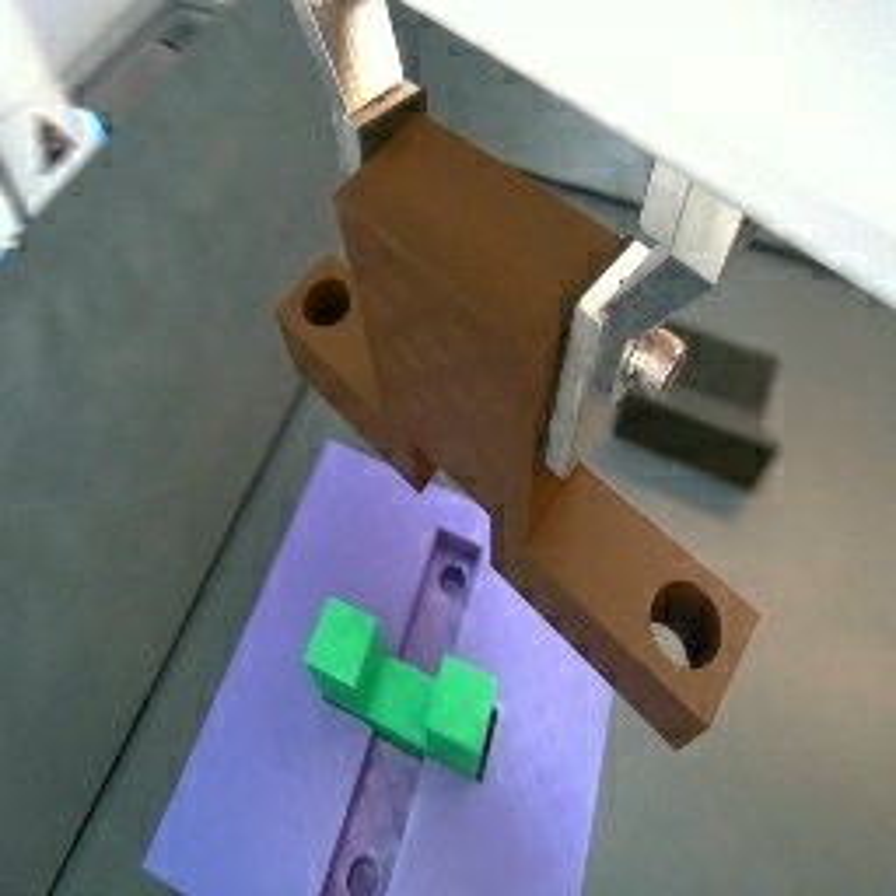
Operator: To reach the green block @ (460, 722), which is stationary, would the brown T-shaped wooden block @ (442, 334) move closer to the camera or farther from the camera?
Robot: Farther.
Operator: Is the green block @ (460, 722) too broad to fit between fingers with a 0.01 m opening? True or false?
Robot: True.
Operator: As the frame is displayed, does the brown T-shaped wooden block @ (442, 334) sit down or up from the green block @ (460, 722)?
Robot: Up.
